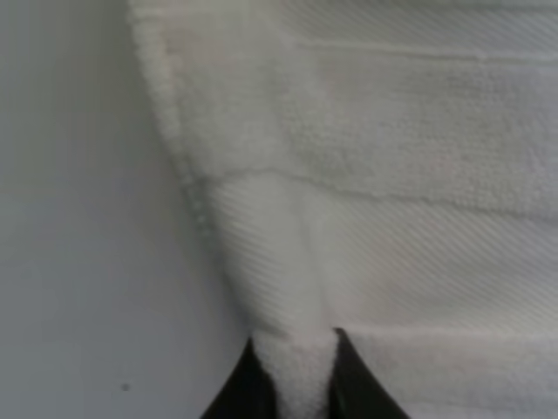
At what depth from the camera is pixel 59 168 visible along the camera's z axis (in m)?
0.13

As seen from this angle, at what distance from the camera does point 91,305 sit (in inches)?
5.46

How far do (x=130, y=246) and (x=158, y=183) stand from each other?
1.8 cm

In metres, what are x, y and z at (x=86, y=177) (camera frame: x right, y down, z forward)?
(-0.046, -0.008, 0.128)

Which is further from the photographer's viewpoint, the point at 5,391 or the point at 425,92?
the point at 5,391

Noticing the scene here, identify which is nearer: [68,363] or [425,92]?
[425,92]

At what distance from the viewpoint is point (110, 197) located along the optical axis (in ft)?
0.42

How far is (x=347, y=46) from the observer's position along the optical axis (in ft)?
0.37

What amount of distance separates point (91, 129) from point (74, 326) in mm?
53

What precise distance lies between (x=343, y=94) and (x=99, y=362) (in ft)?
0.31

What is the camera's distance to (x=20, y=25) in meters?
0.12

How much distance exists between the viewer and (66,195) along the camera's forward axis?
130mm

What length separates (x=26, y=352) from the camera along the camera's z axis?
0.15 meters

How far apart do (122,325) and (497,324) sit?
94 millimetres

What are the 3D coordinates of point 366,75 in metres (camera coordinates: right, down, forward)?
(0.018, -0.029, 0.114)

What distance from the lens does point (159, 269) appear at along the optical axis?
0.439ft

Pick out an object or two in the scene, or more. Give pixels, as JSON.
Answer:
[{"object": "stitched border band", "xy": [392, 197]}]
